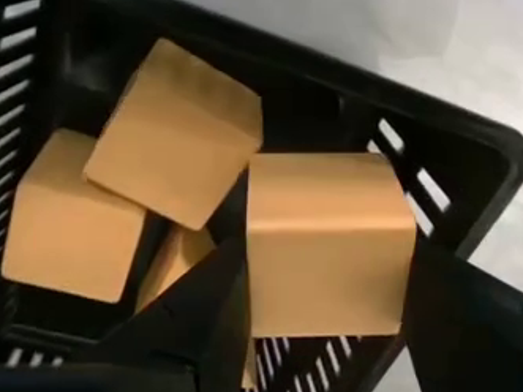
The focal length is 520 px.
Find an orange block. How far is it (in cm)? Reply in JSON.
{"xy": [326, 266], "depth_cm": 9.0}
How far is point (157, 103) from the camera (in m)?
0.116
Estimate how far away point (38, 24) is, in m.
0.128
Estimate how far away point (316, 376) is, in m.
0.144
